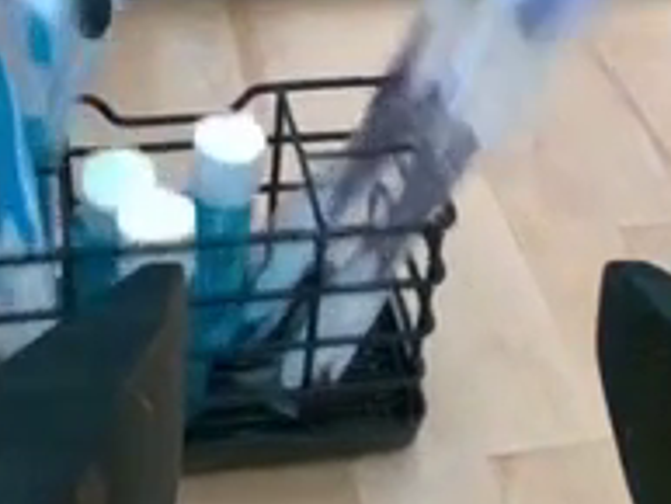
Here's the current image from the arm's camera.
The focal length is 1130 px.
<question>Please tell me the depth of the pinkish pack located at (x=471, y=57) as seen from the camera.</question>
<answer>Roughly 311 millimeters</answer>
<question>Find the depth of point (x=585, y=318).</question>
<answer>Roughly 440 millimeters</answer>
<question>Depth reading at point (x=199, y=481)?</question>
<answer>Roughly 370 millimeters</answer>
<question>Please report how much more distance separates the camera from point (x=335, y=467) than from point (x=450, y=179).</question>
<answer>Roughly 56 millimeters</answer>
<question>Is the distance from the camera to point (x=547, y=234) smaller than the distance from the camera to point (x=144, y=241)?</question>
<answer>No</answer>
